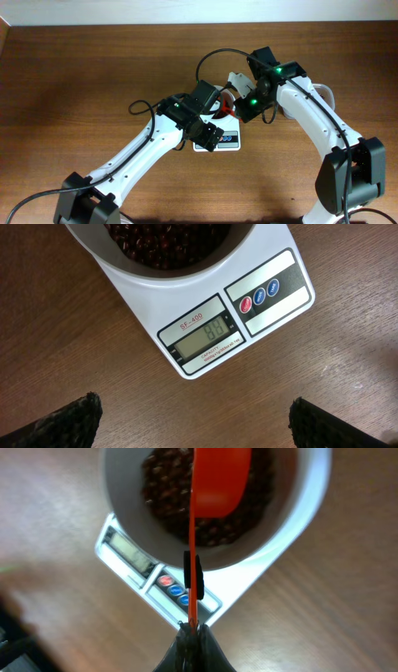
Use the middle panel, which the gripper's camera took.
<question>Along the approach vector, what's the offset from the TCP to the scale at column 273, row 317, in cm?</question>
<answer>11.1 cm</answer>
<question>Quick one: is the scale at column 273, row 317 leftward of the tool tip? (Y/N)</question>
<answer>N</answer>
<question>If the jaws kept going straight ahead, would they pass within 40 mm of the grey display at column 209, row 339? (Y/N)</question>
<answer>Y</answer>
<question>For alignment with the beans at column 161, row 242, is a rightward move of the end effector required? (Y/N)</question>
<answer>N</answer>
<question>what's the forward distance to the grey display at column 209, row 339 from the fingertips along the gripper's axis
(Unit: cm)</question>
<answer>10.3 cm</answer>
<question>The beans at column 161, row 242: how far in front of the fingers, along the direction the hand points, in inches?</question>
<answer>3.6 in</answer>
